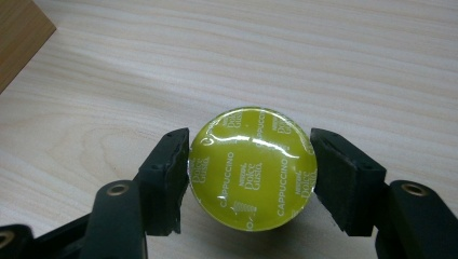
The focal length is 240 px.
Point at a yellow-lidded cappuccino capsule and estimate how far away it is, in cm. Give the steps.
Location: (253, 160)
Opposite edges: (189, 168), (315, 168)
Size in the image = 315 - 189 = 126 px
Real size: about 4.4 cm
Distance from the camera = focal length * real size / size in the image = 240 * 4.4 / 126 = 8.4 cm
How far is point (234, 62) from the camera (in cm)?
16.4
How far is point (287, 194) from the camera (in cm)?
7.7
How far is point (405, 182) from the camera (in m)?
0.066
